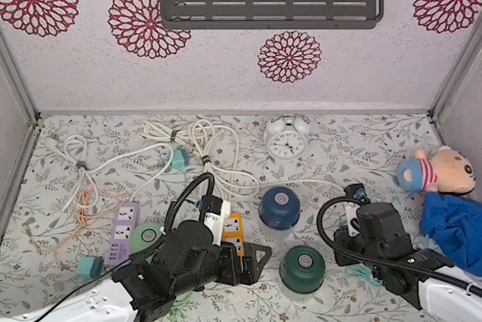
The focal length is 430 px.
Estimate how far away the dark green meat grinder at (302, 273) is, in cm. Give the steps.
Real span ≈ 8.7 cm
Edge pixels: (279, 273), (325, 273)
Span in the image = 325 - 279 = 46 px
Depth = focal length · real span / span in the image = 430 · 8.7 / 46 = 81.3 cm
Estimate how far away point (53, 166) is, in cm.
112.6
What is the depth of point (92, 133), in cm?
119.2
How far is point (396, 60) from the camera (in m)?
1.153
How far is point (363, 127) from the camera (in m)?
1.216
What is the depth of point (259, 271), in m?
0.713
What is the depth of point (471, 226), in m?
0.947
